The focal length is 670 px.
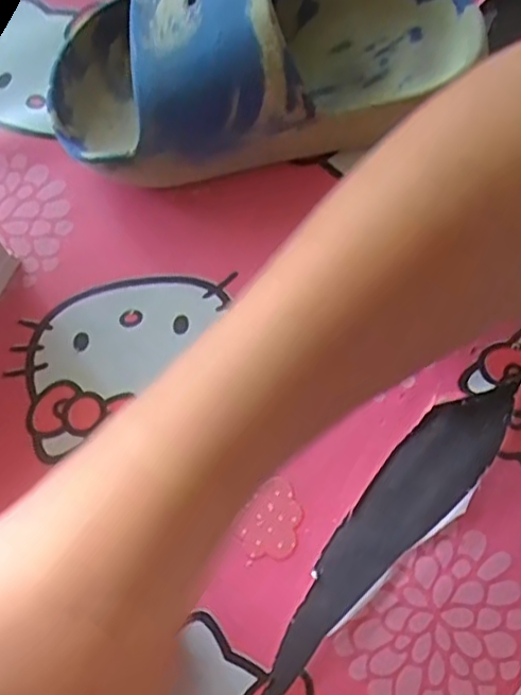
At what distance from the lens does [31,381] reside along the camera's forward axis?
270 mm

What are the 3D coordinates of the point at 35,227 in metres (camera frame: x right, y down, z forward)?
(-0.095, -0.050, 0.293)

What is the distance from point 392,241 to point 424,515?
0.114 m

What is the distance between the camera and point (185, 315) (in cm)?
27.5

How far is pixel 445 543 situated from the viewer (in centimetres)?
23.6

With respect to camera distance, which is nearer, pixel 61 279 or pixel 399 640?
pixel 399 640

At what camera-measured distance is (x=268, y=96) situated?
0.257 metres

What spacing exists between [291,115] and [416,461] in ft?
0.455

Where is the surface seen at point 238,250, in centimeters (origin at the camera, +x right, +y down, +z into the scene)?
(-0.9, -4.0, 28.4)

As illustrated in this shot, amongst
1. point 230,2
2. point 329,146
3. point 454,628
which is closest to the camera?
point 454,628

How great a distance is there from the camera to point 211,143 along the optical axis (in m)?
0.269

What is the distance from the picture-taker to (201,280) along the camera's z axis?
0.280 metres

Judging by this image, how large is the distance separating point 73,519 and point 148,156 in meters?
0.163

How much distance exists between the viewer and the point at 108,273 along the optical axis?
0.934ft

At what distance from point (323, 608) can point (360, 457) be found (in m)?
0.056

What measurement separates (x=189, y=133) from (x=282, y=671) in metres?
0.200

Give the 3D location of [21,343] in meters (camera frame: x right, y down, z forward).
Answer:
(-0.096, -0.001, 0.276)

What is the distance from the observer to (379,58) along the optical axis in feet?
0.962

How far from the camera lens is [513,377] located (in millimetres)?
254

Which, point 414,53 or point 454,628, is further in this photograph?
point 414,53

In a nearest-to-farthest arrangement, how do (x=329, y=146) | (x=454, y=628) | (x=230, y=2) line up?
(x=454, y=628) < (x=230, y=2) < (x=329, y=146)

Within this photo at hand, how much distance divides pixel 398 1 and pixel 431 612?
251 mm
